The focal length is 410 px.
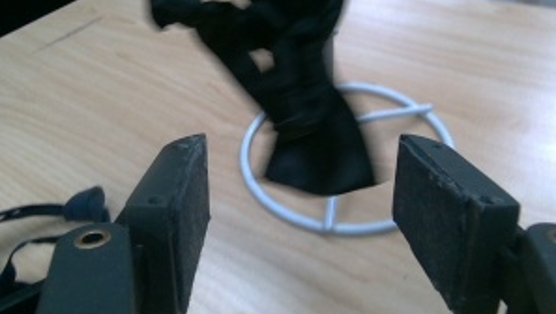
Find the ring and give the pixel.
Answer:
(330,223)

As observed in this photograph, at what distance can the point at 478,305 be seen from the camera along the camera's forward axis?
0.076m

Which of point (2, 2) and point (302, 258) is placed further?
point (2, 2)

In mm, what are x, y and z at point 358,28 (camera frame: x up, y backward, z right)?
(122, -383, 76)

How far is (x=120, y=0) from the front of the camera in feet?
1.586

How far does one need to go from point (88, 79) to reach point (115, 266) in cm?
34.6

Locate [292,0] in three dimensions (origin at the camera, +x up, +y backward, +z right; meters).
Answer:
(0.054, -0.139, 0.005)

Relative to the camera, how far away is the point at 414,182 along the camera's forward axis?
0.298ft

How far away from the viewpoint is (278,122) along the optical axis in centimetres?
14.8

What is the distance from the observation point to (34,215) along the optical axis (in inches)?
9.58

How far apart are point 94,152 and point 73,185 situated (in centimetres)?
3.2

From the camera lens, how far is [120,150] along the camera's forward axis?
0.954ft

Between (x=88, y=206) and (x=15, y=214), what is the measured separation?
46 millimetres

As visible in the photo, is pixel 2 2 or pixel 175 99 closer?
pixel 175 99

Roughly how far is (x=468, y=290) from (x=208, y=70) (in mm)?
312

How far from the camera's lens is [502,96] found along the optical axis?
0.972ft

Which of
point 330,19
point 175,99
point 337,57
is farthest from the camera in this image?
point 337,57

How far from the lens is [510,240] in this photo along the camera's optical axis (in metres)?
0.072
